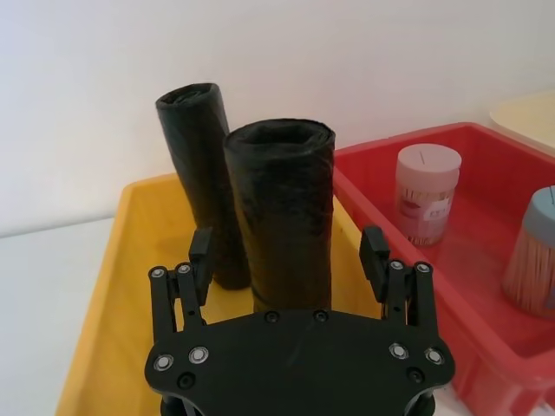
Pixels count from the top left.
[INFO] the point at (291, 347) distance from viewpoint: 10.5 centimetres
[INFO] depth reading for the point at (452, 178): 28.0 centimetres
[INFO] measured depth of the point at (488, 200): 35.8 centimetres
[INFO] the point at (140, 67) range from camera: 32.3 centimetres
[INFO] z offset the point at (404, 121) from the point at (426, 318): 29.6 centimetres
